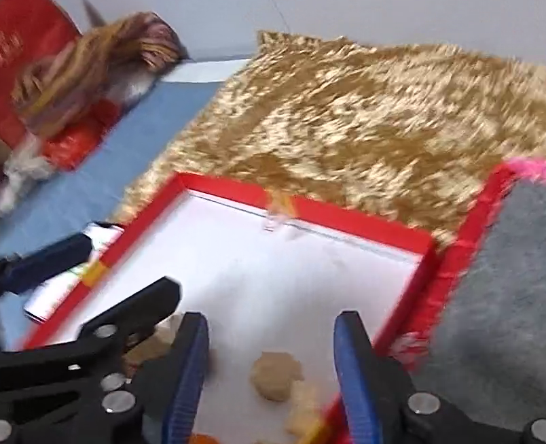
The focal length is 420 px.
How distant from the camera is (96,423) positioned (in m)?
0.068

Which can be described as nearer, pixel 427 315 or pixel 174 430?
pixel 174 430

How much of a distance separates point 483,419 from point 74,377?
15.5 cm

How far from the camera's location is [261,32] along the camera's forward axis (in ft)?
1.552

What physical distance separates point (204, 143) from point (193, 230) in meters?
0.128

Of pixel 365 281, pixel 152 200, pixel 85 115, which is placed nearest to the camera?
pixel 365 281

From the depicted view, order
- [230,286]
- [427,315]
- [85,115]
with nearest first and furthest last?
[427,315]
[230,286]
[85,115]

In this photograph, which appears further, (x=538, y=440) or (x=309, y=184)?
(x=309, y=184)

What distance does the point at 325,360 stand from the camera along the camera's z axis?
197mm

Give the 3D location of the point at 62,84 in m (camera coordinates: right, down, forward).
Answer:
(-0.311, -0.204, 0.544)

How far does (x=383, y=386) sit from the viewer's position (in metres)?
0.084

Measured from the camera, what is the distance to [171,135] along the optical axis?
472mm

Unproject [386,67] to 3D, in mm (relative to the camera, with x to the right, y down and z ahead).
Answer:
(98, -132, 334)

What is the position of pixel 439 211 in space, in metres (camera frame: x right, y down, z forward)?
(0.091, -0.006, 0.217)

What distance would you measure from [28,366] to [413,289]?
0.531ft

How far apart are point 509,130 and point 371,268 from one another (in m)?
0.128

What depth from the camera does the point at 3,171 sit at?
68.0 centimetres

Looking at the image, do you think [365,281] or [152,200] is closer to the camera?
[365,281]

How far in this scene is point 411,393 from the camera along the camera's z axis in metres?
0.082

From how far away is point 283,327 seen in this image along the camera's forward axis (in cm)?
22.1

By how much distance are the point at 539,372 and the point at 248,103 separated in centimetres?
35.7

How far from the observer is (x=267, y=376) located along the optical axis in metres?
0.188

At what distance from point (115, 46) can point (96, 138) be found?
146 mm
